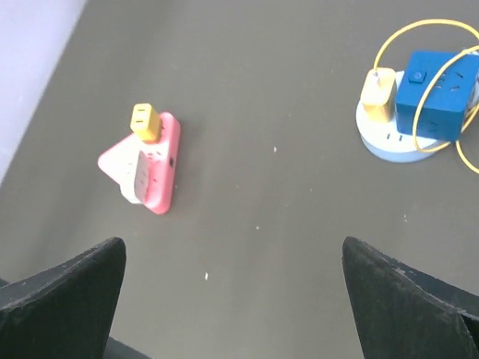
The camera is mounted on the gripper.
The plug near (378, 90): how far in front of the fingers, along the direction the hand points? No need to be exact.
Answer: Around 0.23 meters
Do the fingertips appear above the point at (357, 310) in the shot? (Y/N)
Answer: Y
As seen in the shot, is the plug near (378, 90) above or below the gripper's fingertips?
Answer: Above
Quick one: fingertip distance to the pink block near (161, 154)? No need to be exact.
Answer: Around 0.39 meters
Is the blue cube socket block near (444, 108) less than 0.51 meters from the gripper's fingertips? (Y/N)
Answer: Y
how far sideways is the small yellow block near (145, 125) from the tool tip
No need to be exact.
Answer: Left: 0.13 meters
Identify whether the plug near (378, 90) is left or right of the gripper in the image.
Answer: Right
